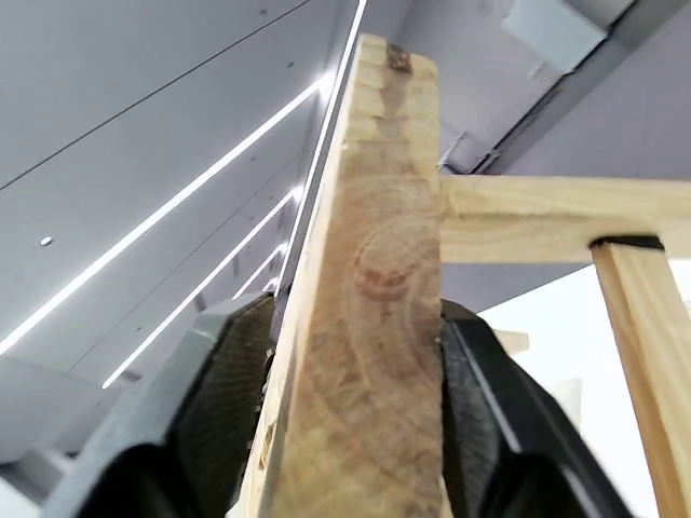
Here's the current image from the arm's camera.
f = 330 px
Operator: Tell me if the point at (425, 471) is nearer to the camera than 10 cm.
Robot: yes
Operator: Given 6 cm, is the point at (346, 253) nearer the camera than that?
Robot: no
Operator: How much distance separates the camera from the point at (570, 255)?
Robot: about 13.5 cm
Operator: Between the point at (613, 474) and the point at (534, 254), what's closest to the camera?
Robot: the point at (534, 254)
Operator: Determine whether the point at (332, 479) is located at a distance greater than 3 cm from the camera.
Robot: yes
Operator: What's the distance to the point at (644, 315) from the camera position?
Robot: about 11.2 cm
